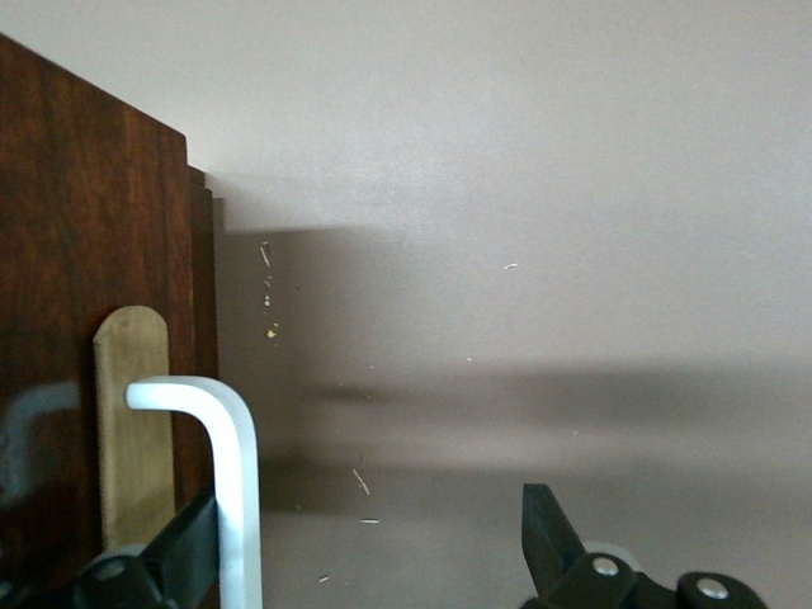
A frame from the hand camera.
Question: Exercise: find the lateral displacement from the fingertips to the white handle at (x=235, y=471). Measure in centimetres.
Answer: left 3.9 cm

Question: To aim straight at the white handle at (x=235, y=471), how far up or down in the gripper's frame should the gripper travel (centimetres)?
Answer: up 1.9 cm

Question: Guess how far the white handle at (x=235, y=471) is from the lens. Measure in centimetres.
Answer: about 13.9 cm

